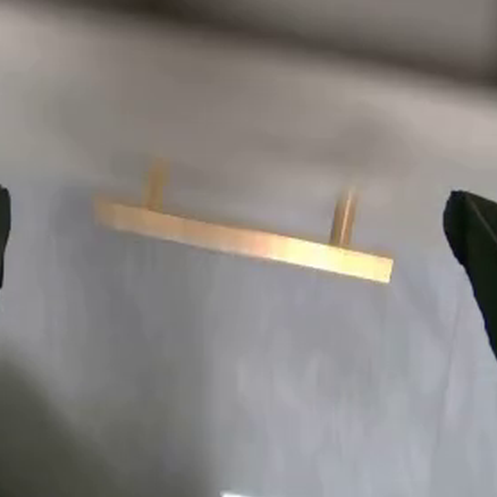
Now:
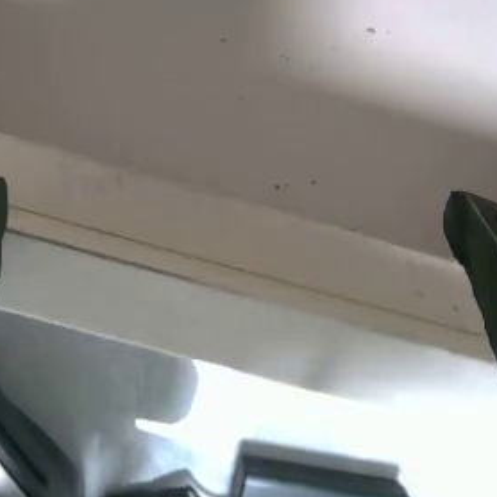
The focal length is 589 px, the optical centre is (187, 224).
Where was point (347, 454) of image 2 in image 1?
out of view
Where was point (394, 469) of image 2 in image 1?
out of view
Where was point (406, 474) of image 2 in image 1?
out of view
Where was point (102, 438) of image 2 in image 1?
out of view
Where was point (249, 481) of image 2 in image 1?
out of view
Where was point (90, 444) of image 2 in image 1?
out of view
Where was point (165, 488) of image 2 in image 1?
out of view
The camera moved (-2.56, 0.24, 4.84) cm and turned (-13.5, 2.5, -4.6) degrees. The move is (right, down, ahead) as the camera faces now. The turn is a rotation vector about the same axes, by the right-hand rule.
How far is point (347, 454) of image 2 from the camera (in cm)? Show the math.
Same point in image 1: out of view, so can't triangulate
Depth ≈ 66.8 cm
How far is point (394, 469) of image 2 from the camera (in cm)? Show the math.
Same point in image 1: out of view, so can't triangulate
Depth ≈ 67.0 cm
